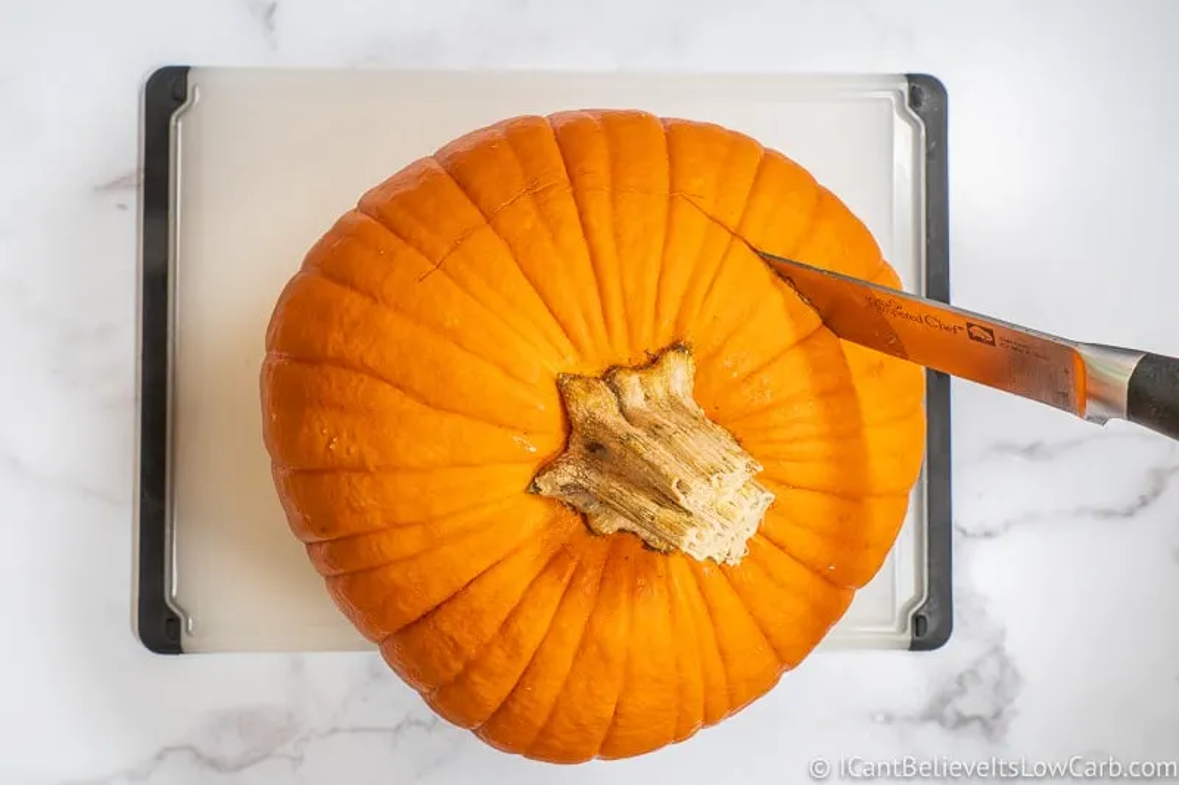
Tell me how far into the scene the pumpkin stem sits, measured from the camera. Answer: Depth: 56.4 centimeters.
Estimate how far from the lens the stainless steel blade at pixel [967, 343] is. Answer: Close to 61.1 centimeters.
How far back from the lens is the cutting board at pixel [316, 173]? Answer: 78.4 centimeters from the camera.
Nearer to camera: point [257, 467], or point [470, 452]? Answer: It's point [470, 452].
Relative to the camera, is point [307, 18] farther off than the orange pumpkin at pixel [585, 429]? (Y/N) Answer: Y
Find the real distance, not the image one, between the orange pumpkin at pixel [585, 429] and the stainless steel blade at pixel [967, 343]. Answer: The distance is about 15.3 centimeters.
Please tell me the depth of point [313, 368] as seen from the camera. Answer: 61.8 centimeters or so.
